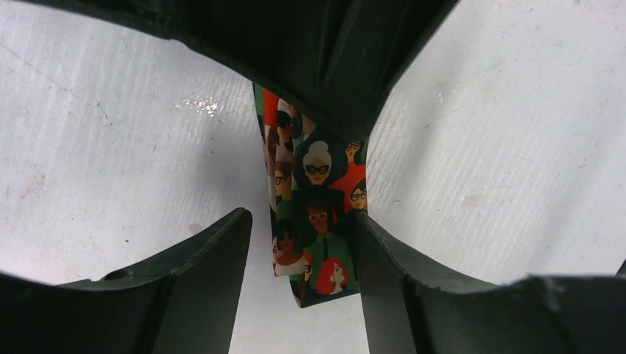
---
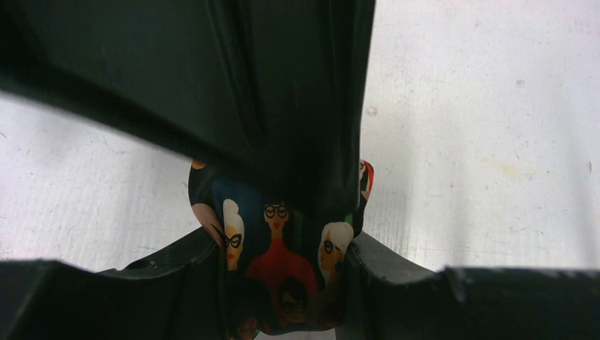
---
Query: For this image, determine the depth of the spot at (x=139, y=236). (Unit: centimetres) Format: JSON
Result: {"estimate_cm": 15.4}
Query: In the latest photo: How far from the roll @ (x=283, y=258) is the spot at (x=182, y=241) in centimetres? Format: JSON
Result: {"estimate_cm": 3.2}
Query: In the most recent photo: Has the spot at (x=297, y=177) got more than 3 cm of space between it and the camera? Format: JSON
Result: {"estimate": true}
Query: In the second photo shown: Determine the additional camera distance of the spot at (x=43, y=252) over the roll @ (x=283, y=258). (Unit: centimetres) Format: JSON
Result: {"estimate_cm": 6.1}
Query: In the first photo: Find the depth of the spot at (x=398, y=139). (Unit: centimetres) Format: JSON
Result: {"estimate_cm": 15.8}
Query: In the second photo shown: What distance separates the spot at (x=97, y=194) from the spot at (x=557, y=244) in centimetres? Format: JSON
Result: {"estimate_cm": 23.7}
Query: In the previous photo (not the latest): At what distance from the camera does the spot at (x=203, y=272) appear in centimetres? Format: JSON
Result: {"estimate_cm": 8.9}
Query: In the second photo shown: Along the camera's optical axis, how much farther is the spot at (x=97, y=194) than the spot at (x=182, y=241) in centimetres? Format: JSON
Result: {"estimate_cm": 6.3}
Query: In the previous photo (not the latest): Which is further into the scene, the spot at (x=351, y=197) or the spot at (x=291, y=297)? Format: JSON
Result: {"estimate": "spot at (x=291, y=297)"}
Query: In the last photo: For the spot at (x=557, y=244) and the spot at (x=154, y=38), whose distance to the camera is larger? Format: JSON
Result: {"estimate": "spot at (x=557, y=244)"}
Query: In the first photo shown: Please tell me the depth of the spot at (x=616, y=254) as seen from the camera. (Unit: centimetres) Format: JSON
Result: {"estimate_cm": 18.5}
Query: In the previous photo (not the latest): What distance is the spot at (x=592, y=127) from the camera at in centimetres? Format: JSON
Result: {"estimate_cm": 16.5}
